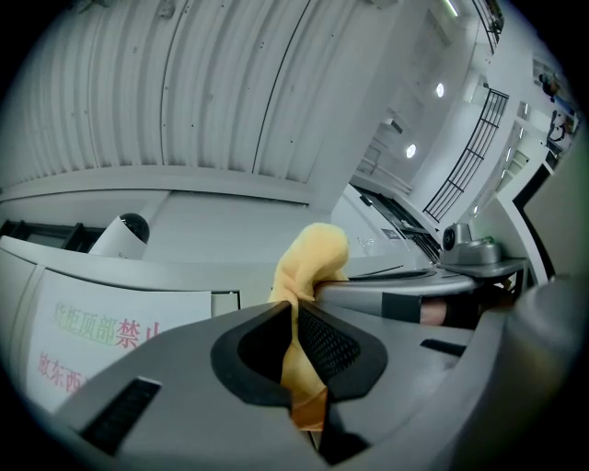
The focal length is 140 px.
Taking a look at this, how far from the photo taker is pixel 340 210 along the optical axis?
1.42 meters

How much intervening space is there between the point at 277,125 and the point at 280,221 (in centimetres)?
71.8

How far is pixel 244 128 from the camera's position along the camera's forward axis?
83.4cm

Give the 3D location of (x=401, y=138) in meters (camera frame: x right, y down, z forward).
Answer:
(3.632, -3.146, 3.444)

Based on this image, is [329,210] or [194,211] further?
[329,210]

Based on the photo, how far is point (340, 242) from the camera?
0.361 feet

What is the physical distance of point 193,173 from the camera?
84.3 cm

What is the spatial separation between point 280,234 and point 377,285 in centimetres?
81.1

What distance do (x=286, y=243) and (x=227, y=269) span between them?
0.70m

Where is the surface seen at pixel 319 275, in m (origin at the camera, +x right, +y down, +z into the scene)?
(0.022, 0.036, 0.111)

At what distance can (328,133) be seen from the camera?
37.17 inches

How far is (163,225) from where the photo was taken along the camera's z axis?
0.61 m

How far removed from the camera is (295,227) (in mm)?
968

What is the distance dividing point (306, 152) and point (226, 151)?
63.2cm

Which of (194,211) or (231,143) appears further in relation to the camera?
(231,143)

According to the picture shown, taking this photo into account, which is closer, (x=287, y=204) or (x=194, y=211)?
(x=194, y=211)

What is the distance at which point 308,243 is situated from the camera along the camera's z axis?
0.12m
